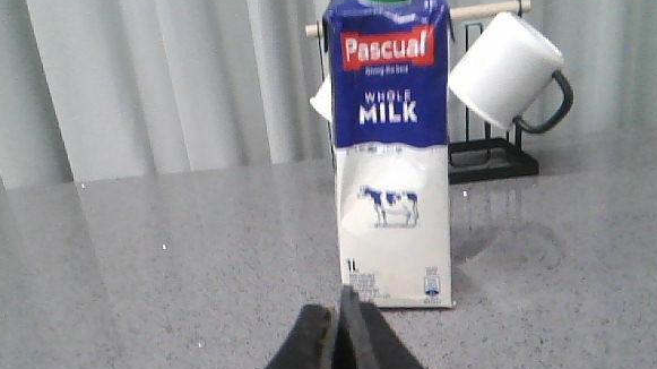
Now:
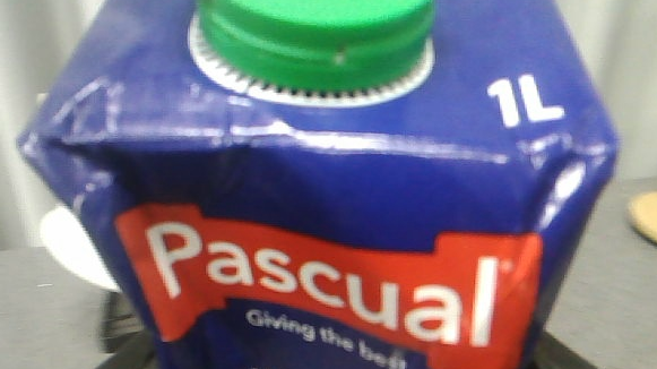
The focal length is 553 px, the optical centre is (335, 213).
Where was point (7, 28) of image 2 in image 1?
[274, 7]
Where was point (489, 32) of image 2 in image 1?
out of view
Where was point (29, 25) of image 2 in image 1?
[286, 6]
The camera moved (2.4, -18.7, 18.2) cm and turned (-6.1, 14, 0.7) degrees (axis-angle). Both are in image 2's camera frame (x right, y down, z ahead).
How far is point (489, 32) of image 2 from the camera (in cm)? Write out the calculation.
In image 1: out of view, so can't triangulate
Estimated depth ≈ 6.8 cm
